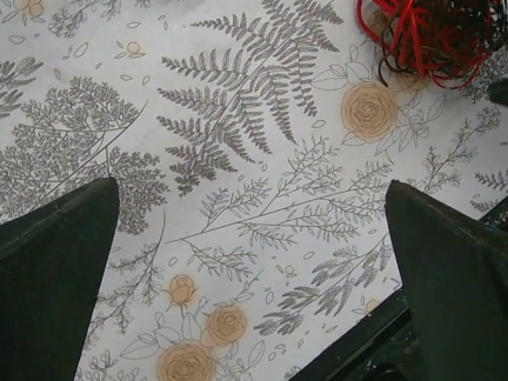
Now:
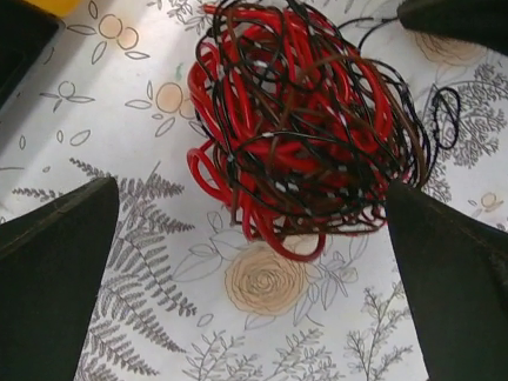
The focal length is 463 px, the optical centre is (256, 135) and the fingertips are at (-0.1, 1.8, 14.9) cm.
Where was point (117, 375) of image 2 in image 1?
[242, 142]
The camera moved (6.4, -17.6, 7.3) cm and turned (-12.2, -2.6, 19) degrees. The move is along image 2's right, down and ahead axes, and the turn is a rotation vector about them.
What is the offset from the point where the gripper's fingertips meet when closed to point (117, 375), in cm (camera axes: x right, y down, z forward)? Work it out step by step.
Same point in image 1: (242, 142)
Lens distortion: small
With the camera's turn undone = (242, 142) rotated by (12.2, 2.6, -19) degrees = (249, 45)
Disparity in y = 45 - 375 = -330 px
Pixels from centre = 45 - 135 = -90 px
Depth = (focal length × move down - pixels from centre × move ahead) / disparity = (463 × (-17.6) - (-90) × 7.3) / (-330) = (-8148.8 - (-657)) / (-330) = -7491.8 / (-330) = 22.7 cm
Right of the camera ≈ -6.9 cm
Down from the camera ≈ 11.9 cm
Offset = (right, down, depth) - fingertips = (-6.9, 11.9, 22.7) - (-0.1, 1.8, 14.9) = (-6.8, 10.1, 7.8) cm
Would the fingertips close on that exact spot? no
